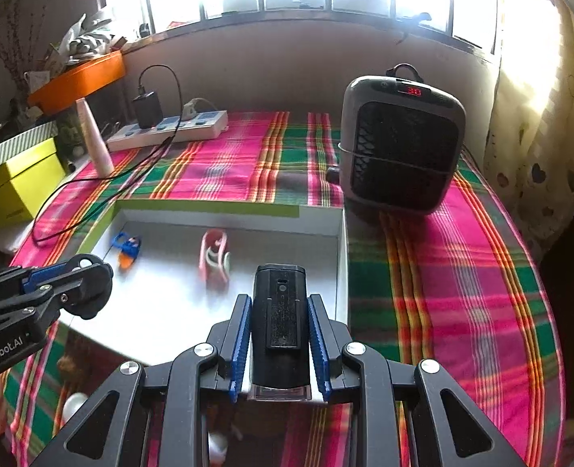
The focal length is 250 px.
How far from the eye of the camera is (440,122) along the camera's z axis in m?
0.164

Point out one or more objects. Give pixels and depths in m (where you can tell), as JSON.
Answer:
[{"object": "clip", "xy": [213, 257], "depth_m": 0.197}, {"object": "grey heater", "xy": [399, 146], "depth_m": 0.191}, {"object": "toy", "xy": [127, 248], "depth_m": 0.199}, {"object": "yellow box", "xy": [15, 182]}]

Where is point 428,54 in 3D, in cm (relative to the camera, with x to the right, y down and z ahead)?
(31.0, -38.5, 36.5)

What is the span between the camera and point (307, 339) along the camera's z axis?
0.331 ft

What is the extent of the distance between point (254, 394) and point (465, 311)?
0.613ft

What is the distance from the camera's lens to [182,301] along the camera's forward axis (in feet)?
0.603

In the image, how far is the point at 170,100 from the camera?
507mm

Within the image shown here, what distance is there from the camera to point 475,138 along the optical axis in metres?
0.453

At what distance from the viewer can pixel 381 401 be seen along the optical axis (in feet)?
0.176

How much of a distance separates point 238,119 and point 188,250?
319 millimetres

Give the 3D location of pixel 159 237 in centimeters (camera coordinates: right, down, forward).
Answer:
(-13.0, 0.4, 23.1)

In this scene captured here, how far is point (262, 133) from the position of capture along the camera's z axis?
0.386m

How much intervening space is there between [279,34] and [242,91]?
0.158 meters

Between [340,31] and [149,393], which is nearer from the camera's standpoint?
[149,393]

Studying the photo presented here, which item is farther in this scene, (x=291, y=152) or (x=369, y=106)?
(x=291, y=152)

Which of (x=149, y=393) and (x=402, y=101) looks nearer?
(x=149, y=393)

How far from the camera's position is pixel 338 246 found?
21.2 cm

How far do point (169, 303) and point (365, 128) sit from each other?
0.221m
